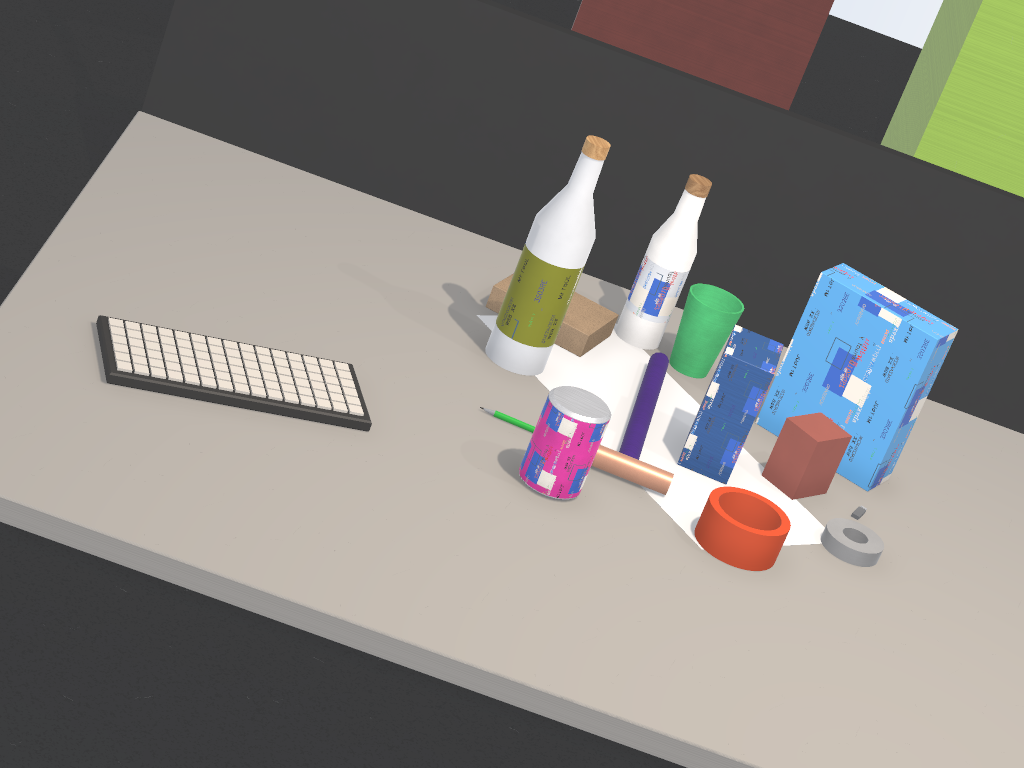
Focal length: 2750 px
(1) Checking: how far is the cup @ (704, 329) from the surface at (746, 504)? Use m.
Solution: 0.36 m
(2) At what distance from the camera does the block @ (806, 455) appear? Use m.
Solution: 3.25 m
(3) Tell me the distance from the viewpoint to the cup @ (704, 329). Use m.
Solution: 3.44 m
(4) Give me the range from the camera to the bottle @ (548, 270). Use m.
Solution: 3.25 m
(5) The surface at (534, 622) or the surface at (541, 364), farther from camera?
Solution: the surface at (541, 364)
